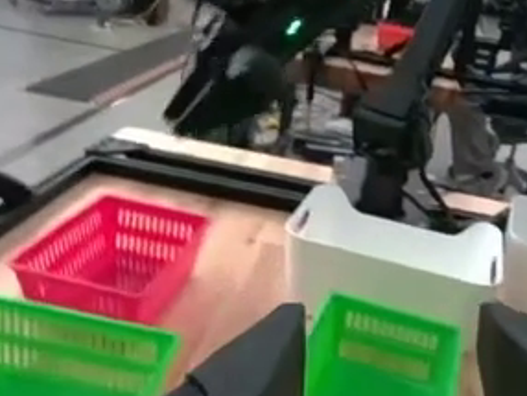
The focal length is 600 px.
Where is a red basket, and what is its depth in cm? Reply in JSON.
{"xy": [107, 267], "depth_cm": 59.7}
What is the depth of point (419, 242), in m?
0.646
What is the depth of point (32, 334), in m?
0.435
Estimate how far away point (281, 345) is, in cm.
8.5
